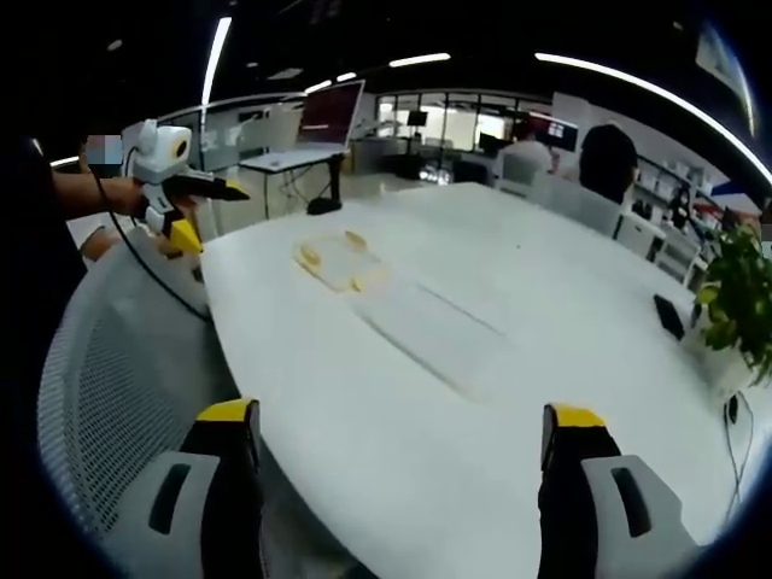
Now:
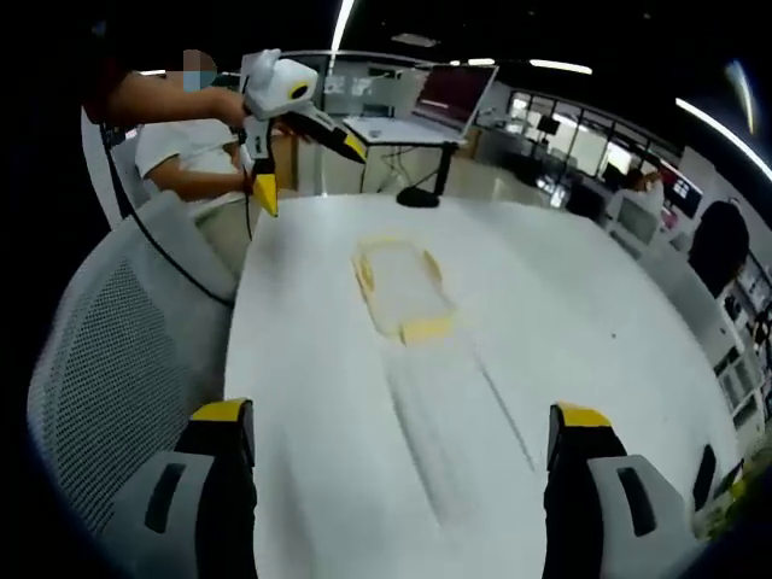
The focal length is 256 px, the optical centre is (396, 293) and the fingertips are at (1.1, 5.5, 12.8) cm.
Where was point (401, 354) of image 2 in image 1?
[358, 297]
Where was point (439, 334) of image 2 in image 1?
[381, 278]
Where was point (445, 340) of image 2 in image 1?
[388, 280]
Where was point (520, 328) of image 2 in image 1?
[441, 259]
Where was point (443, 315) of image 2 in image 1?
[378, 267]
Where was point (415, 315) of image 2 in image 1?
[358, 272]
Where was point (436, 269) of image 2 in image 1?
[360, 240]
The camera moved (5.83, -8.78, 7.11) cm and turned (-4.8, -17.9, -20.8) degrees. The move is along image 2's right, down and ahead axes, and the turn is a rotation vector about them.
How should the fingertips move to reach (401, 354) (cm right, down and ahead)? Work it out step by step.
Match in image 1: (358, 297)
Lens distortion: small
Without the rotation = (358, 297) rotated by (4.8, 17.9, 20.8) degrees = (442, 276)
Parallax in y = 276 - 354 = -78 px
Pixels from centre = 276 - 293 = -17 px
Depth = (focal length * move down - pixels from centre * move ahead) / parallax = (256 * (-8.78) - (-17) * 7.11) / (-78) = (-2247.68 - (-120.87)) / (-78) = -2126.81 / (-78) = 27.3 cm
Right of the camera = (x - centre x) * depth / focal length = (401 - 396) * 27.3 / 256 = 0.5 cm
Down from the camera = (y - centre y) * depth / focal length = (354 - 293) * 27.3 / 256 = 6.5 cm
From the fingertips = (right, down, depth) - fingertips = (0.5, 6.5, 27.3) - (1.1, 5.5, 12.8) = (-0.6, 1.0, 14.5) cm
Is that point where the fingertips would close? no
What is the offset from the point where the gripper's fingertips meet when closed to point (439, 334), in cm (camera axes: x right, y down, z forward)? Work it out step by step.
Match in image 1: (381, 278)
Lens distortion: small
Without the rotation = (381, 278) rotated by (4.8, 17.9, 20.8) degrees = (472, 266)
Parallax in y = 266 - 334 = -68 px
Pixels from centre = 266 - 293 = -27 px
Depth = (focal length * move down - pixels from centre * move ahead) / parallax = (256 * (-8.78) - (-27) * 7.11) / (-68) = (-2247.68 - (-191.97)) / (-68) = -2055.71 / (-68) = 30.2 cm
Right of the camera ≈ 5.2 cm
Down from the camera ≈ 5.0 cm
From the fingertips = (right, down, depth) - fingertips = (5.2, 5.0, 30.2) - (1.1, 5.5, 12.8) = (4.1, -0.5, 17.4) cm
Is that point where the fingertips would close? no
